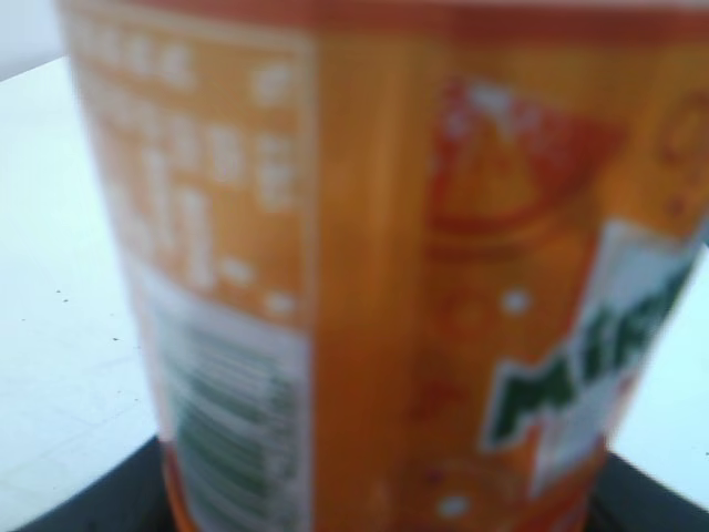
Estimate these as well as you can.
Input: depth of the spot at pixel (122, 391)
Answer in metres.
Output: 0.210 m.
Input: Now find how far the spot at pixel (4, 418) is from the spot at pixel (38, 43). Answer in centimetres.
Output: 56.9 cm.
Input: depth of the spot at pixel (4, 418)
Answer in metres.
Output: 0.193 m.
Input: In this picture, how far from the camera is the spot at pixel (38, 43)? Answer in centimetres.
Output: 62.2 cm.
